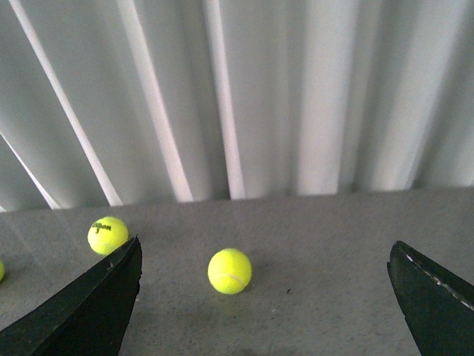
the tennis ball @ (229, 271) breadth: 0.07 m.
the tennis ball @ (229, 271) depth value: 0.44 m.
